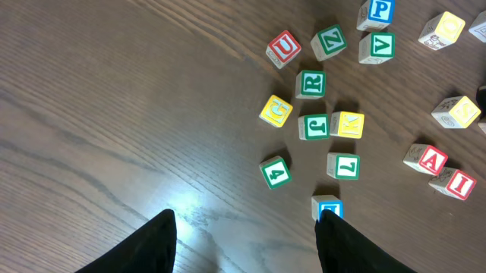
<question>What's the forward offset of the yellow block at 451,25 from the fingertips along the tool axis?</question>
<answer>Approximately 25.8cm.</answer>
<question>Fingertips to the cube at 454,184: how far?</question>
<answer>About 33.6cm.</answer>
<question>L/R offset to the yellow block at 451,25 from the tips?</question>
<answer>My estimate is 25.3cm to the right.</answer>
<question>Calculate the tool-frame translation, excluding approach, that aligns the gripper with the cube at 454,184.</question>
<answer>Move 26.2cm to the right and 11.5cm down.</answer>
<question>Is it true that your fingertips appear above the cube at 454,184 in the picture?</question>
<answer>No.</answer>
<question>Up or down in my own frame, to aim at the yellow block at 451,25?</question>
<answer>Up, in the camera frame.</answer>
